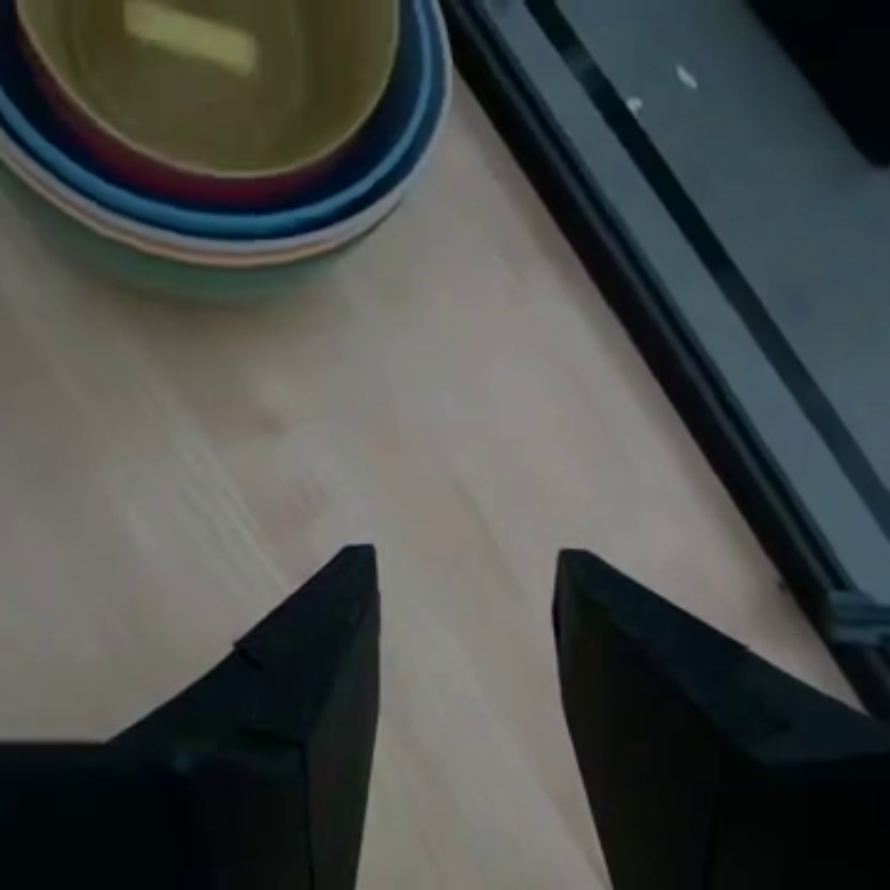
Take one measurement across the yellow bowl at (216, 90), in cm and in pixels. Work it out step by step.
Physical size ~ 10.5 cm
Edges: (58, 101), (377, 101)
Size in the image = 377 - 58 = 319 px
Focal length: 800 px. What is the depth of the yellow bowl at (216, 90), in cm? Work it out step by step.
Distance = focal length * physical size / size in the image = 800 * 10.5 / 319 = 26.3 cm
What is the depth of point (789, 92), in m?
1.70
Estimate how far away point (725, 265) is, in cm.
148.6
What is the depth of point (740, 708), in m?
0.06
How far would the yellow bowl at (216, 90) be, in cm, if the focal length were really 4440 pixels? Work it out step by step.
Distance = focal length * physical size / size in the image = 4440 * 10.5 / 319 = 146.1 cm
